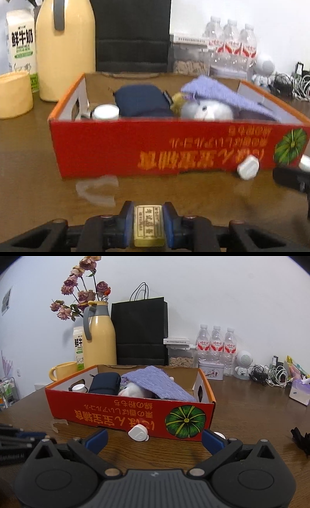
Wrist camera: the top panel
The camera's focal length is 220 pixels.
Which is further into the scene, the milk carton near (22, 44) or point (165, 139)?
the milk carton near (22, 44)
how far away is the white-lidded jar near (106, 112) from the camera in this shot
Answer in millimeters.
roughly 257 millimeters
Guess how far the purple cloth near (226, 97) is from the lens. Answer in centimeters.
roughly 27.1 centimeters
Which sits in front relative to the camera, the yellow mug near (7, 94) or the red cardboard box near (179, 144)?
the red cardboard box
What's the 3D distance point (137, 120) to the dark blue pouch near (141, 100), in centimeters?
roughly 9.4 centimeters
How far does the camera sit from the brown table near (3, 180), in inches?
roughly 8.2 inches
